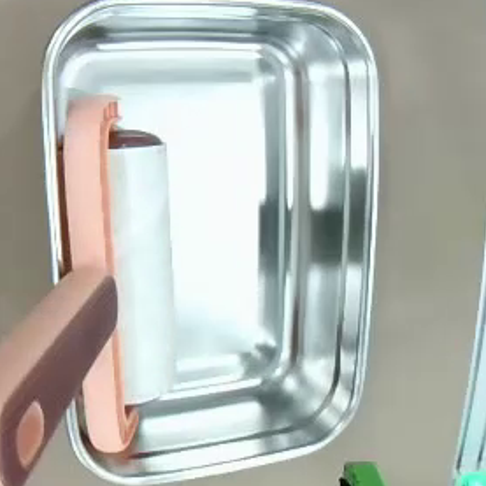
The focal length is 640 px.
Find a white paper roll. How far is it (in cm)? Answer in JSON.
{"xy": [139, 157], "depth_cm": 22.1}
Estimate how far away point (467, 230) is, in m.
0.323
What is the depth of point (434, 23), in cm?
28.3
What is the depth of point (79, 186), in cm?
20.8
